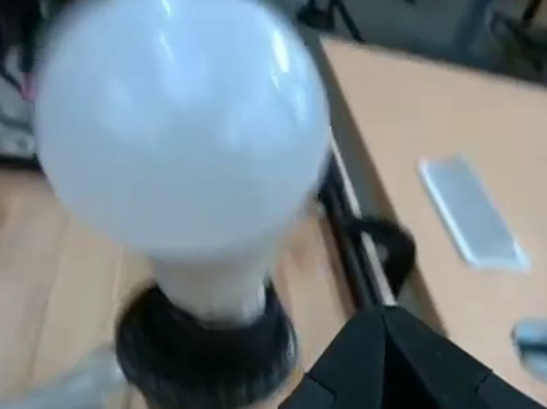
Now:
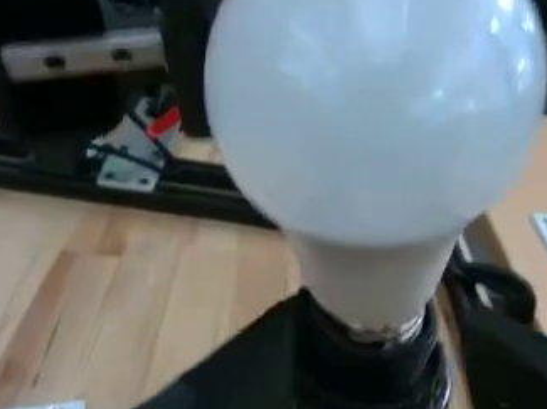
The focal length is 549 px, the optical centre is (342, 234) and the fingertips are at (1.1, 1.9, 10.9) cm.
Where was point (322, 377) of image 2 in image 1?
[175, 358]
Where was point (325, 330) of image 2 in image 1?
[175, 318]
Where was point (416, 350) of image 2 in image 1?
[261, 322]
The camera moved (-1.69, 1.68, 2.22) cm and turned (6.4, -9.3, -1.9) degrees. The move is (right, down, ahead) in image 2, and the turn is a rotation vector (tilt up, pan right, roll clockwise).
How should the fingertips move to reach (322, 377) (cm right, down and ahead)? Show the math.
Match in image 1: (175, 358)
Lens distortion: small
With the camera's turn undone = (175, 358) rotated by (-6.4, 9.3, 1.9) degrees = (260, 415)
Parallax in x = 260 − 322 = -62 px
Pixels from centre = 260 − 342 = -82 px
Depth = (focal length × move right − pixels from centre × move ahead) ÷ parallax = (549 × (-1.69) − (-82) × 2.22) ÷ (-62) = (-927.81 − (-182.04)) ÷ (-62) = -745.77 ÷ (-62) = 12.0 cm
Right of the camera = (x − centre x) × depth ÷ focal length = (322 − 342) × 12.0 ÷ 549 = -0.4 cm
Down from the camera = (y − centre y) × depth ÷ focal length = (377 − 234) × 12.0 ÷ 549 = 3.1 cm
From the fingertips = (right, down, depth) − fingertips = (-0.4, 3.1, 12.0) − (1.1, 1.9, 10.9) = (-1.5, 1.2, 1.1) cm
Between the fingers? maybe
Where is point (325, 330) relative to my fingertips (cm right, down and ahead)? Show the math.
Match in image 1: (175, 318)
Lens distortion: small
With the camera's turn undone = (175, 318) rotated by (-6.4, 9.3, 1.9) degrees = (262, 374)
Parallax in x = 262 − 325 = -63 px
Pixels from centre = 262 − 342 = -80 px
Depth = (focal length × move right − pixels from centre × move ahead) ÷ parallax = (549 × (-1.69) − (-80) × 2.22) ÷ (-63) = (-927.81 − (-177.6)) ÷ (-63) = -750.21 ÷ (-63) = 11.9 cm
Right of the camera = (x − centre x) × depth ÷ focal length = (325 − 342) × 11.9 ÷ 549 = -0.4 cm
Down from the camera = (y − centre y) × depth ÷ focal length = (330 − 234) × 11.9 ÷ 549 = 2.1 cm
From the fingertips = (right, down, depth) − fingertips = (-0.4, 2.1, 11.9) − (1.1, 1.9, 10.9) = (-1.5, 0.2, 1.0) cm
Between the fingers? maybe
